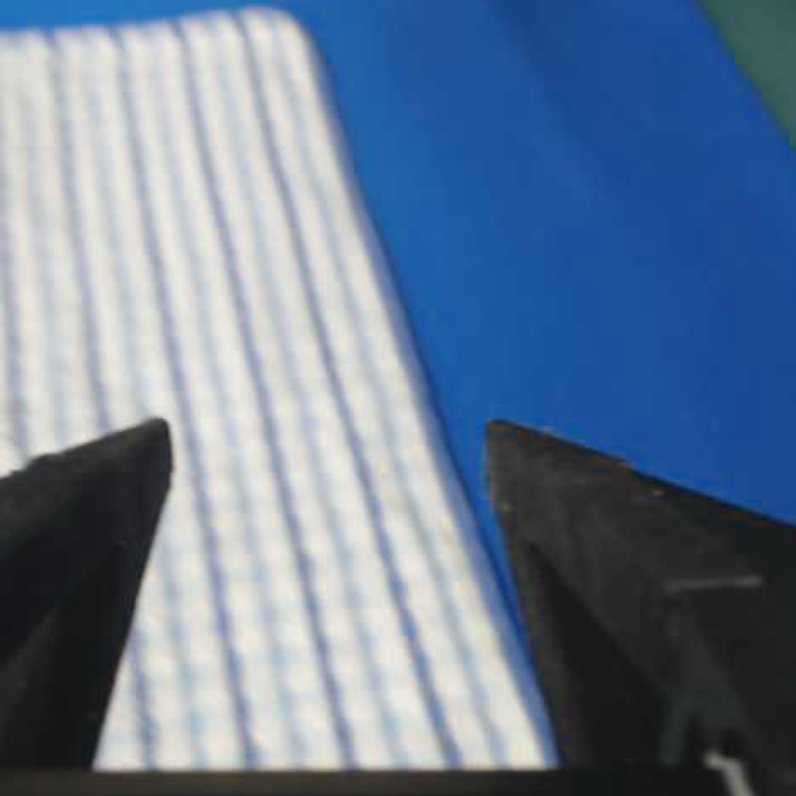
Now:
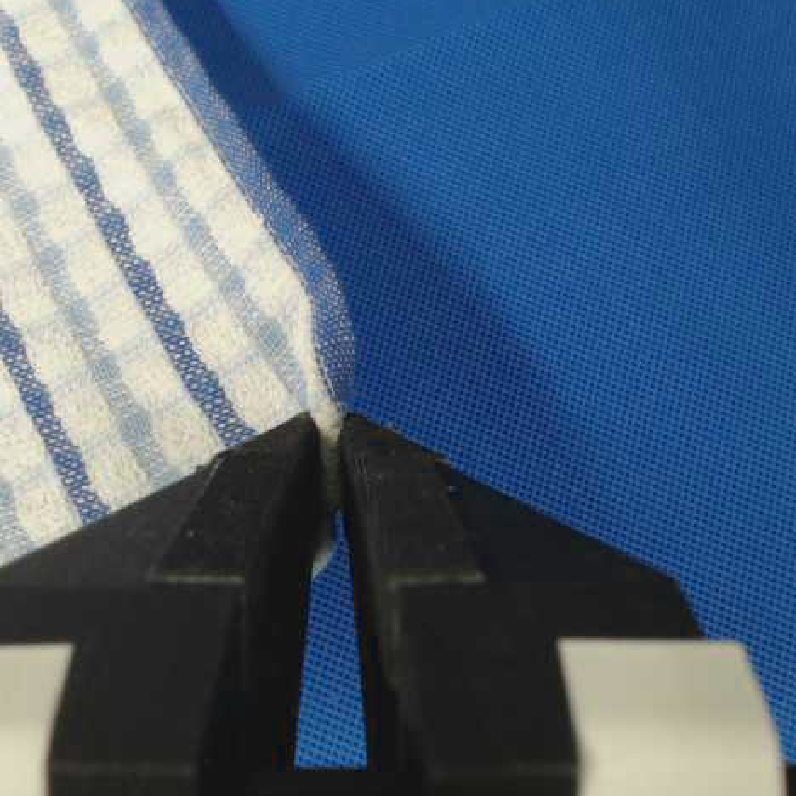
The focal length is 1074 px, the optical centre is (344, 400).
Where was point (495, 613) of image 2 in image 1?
on the gripper
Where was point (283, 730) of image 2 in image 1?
on the gripper
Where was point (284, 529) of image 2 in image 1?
on the gripper
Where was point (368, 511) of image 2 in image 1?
on the gripper
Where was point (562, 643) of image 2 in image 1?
on the gripper
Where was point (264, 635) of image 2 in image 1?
on the gripper
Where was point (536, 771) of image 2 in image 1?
on the gripper
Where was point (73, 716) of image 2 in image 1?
on the gripper
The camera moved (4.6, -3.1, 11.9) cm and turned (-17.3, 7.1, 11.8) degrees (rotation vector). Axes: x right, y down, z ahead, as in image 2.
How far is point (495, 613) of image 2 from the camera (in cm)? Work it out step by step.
In image 1: it moves with the camera, so can't triangulate
Depth by eye ≈ 8.0 cm
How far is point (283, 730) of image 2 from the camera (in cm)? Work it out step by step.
In image 1: it moves with the camera, so can't triangulate
Depth by eye ≈ 11.5 cm
